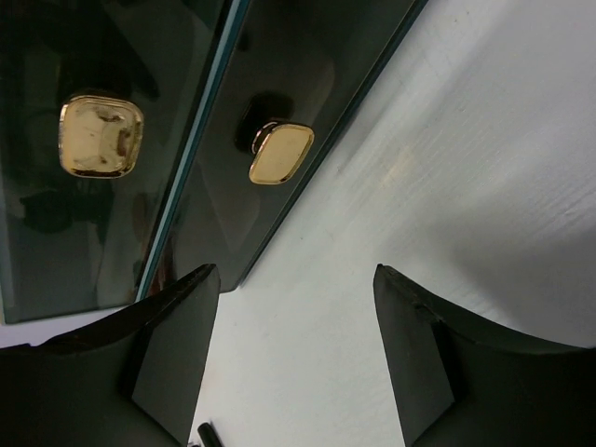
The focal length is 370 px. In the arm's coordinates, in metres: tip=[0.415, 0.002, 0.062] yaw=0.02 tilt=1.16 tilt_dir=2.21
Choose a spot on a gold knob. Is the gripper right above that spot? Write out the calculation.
Gold knob: pixel (100, 137)
Spot straight below the gripper: (390, 261)
Gap right in the picture ~ -0.029 m
Gap up in the picture ~ 0.054 m
Picture right, in the arm's axes = (cos(yaw), sin(yaw)) = (cos(0.02), sin(0.02)) = (1.000, 0.020)
Picture up, in the arm's axes = (-sin(yaw), cos(yaw)) = (-0.020, 1.000)
Move = gap right * picture right + gap up * picture up = -0.029 * (1.000, 0.020) + 0.054 * (-0.020, 1.000) = (-0.030, 0.053) m
New position = tip + move = (0.415, 0.002) + (-0.030, 0.053) = (0.385, 0.055) m
Distance to move = sqrt((-0.030)**2 + 0.053**2) = 0.061 m
Lined up (within 0.02 m)? 0.061 >= 0.02, so no
